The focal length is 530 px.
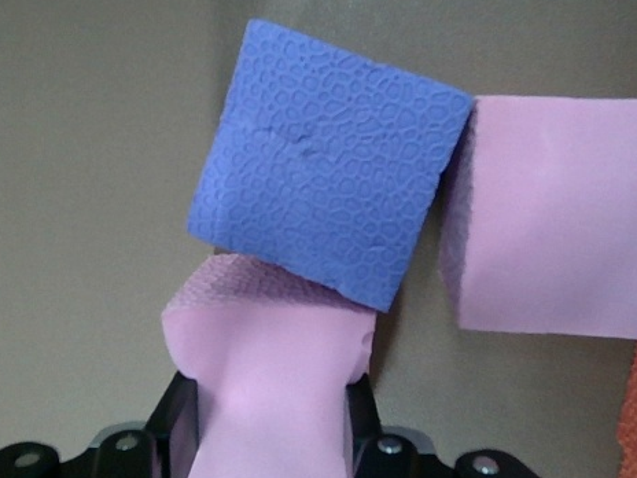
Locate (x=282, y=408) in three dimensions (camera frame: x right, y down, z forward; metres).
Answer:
(-0.010, 0.046, 0.146)

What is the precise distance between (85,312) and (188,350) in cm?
9.7

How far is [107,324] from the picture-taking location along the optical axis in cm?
21.7

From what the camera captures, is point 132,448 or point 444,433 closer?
point 132,448

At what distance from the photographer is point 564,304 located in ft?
0.431

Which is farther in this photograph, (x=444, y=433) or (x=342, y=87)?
(x=444, y=433)

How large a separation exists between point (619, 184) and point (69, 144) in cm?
18.6

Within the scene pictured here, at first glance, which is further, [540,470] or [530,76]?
[540,470]

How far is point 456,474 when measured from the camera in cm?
11.3

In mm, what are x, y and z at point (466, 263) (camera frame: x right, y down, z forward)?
(37, 6, 133)

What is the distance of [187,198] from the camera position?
0.201 m

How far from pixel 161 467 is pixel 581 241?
112 millimetres

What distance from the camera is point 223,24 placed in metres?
0.186

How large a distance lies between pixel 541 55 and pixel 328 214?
9.8 centimetres

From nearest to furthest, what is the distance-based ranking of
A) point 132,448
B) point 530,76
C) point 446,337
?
point 132,448 < point 530,76 < point 446,337

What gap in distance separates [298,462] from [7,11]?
192 mm

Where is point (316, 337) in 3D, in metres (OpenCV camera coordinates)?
(-0.001, 0.026, 0.141)

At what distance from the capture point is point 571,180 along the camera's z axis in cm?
12.6

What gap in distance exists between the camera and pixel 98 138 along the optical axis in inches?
7.90

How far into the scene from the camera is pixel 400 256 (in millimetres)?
138

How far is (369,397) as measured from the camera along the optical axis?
0.478ft

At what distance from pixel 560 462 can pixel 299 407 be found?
0.120 metres

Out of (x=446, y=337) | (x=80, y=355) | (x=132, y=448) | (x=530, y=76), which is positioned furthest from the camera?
(x=80, y=355)
